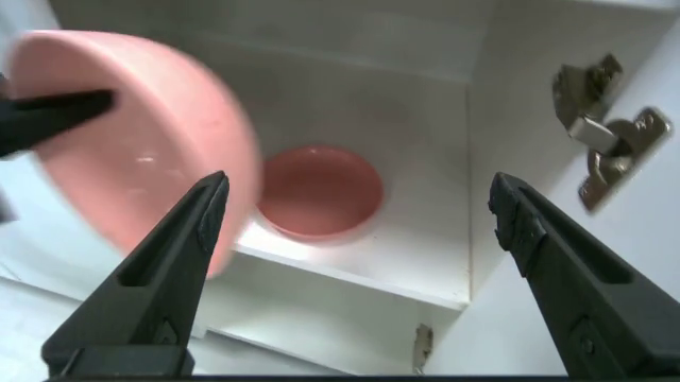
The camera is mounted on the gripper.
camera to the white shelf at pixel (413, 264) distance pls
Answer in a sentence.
The white shelf at pixel (413, 264) sits about 0.406 metres away.
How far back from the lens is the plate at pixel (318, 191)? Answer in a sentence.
It's roughly 0.461 metres from the lens.
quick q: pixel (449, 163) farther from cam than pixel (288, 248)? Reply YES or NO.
YES
